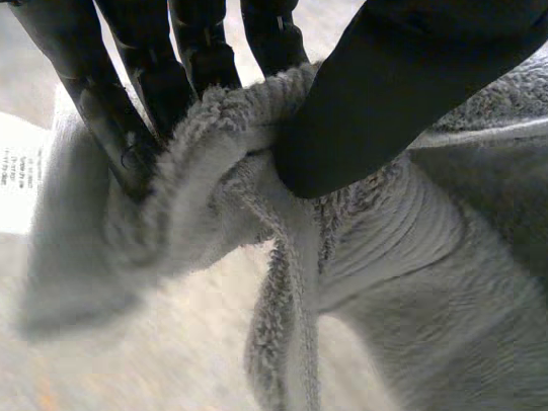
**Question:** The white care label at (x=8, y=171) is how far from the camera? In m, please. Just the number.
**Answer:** 0.734

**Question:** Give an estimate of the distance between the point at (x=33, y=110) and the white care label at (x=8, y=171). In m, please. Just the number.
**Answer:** 0.154

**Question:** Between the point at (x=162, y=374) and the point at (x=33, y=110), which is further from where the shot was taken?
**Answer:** point at (x=33, y=110)

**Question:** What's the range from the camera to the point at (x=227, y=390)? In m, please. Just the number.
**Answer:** 0.547

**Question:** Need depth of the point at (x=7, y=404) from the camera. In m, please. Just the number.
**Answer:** 0.526

